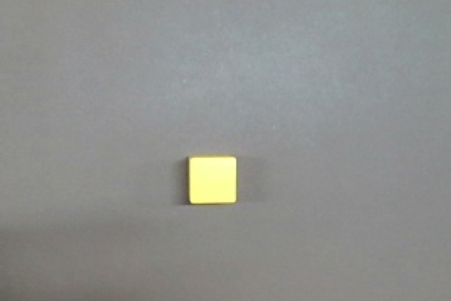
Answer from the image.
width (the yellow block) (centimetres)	5
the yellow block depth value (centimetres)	63
